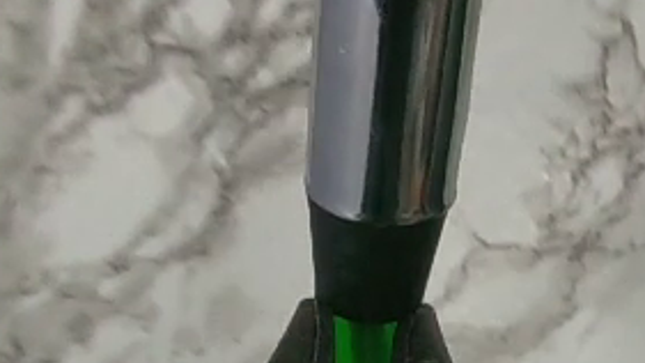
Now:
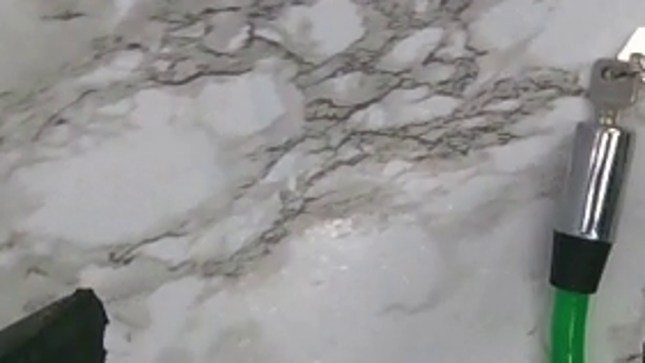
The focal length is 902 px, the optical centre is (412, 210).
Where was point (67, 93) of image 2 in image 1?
[41, 145]
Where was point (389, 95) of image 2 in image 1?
[268, 54]
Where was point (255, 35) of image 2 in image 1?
[154, 44]
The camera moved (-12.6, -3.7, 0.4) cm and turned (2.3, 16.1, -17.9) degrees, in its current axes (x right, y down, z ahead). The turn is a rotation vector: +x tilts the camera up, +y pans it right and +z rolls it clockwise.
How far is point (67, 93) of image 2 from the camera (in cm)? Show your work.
Match in image 1: (41, 145)
Lens distortion: small
Corrected for the turn = (41, 145) rotated by (-2.3, -16.1, 17.9) degrees = (-255, 0)
Disparity in x = -255 - 67 = -322 px
Pixels from centre = -255 - 412 = -667 px
Depth = (focal length * move right - pixels from centre * move ahead) / disparity = (902 * (-12.6) - (-667) * 0.4) / (-322) = (-11365.2 - (-266.8)) / (-322) = -11098.4 / (-322) = 34.5 cm
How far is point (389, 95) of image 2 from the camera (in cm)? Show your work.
Match in image 1: (268, 54)
Lens distortion: small
Corrected for the turn = (268, 54) rotated by (-2.3, -16.1, 17.9) degrees = (51, -1)
Disparity in x = 51 - 389 = -338 px
Pixels from centre = 51 - 412 = -361 px
Depth = (focal length * move right - pixels from centre * move ahead) / disparity = (902 * (-12.6) - (-361) * 0.4) / (-338) = (-11365.2 - (-144.4)) / (-338) = -11220.8 / (-338) = 33.2 cm
